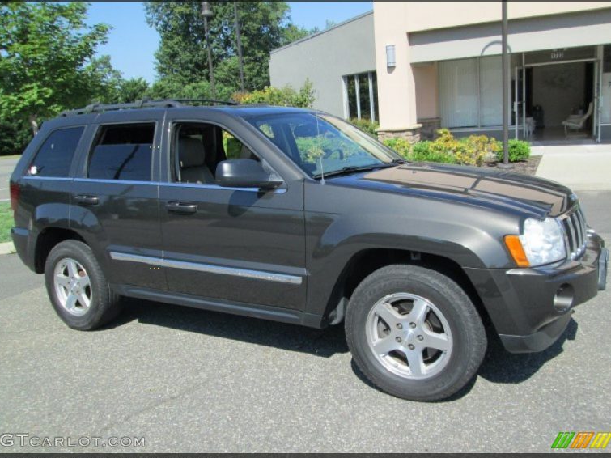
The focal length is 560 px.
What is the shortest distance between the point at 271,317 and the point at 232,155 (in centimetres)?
141

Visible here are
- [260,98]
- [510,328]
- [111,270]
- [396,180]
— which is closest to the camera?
[510,328]

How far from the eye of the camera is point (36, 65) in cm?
986

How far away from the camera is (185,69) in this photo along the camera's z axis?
175 ft

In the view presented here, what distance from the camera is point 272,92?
55.6ft

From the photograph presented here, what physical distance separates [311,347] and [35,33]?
8.24 metres

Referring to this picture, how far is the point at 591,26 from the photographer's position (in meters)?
14.0

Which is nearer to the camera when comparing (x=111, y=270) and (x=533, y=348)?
(x=533, y=348)

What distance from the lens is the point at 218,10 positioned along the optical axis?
53846 millimetres

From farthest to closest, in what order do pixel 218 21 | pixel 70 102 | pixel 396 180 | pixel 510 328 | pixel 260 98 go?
pixel 218 21 → pixel 260 98 → pixel 70 102 → pixel 396 180 → pixel 510 328

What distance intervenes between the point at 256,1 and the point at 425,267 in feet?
180

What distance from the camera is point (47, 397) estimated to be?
12.9 feet

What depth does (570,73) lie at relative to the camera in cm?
2032

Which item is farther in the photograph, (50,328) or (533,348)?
(50,328)

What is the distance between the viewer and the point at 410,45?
16.4 metres

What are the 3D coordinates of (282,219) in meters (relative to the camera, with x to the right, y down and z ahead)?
(-0.15, -0.06, 3.84)

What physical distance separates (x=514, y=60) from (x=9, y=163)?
93.0 ft

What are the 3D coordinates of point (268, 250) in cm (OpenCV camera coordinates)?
(-26, 15, 393)

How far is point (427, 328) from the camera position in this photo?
3.51 m

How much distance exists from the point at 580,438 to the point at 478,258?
1.09 meters

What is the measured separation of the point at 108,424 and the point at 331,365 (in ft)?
5.11

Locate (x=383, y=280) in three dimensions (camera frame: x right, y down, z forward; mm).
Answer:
(487, 322, 3529)
